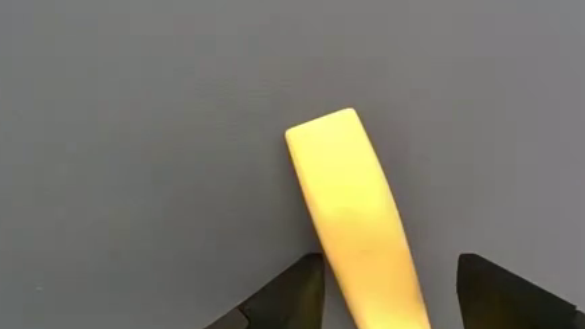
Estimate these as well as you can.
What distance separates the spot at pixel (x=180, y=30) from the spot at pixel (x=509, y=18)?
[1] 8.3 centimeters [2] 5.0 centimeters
1
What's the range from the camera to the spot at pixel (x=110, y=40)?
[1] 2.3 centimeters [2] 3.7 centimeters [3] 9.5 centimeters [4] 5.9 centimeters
3
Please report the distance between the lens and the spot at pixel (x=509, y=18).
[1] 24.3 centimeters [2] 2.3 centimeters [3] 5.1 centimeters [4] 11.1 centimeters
4
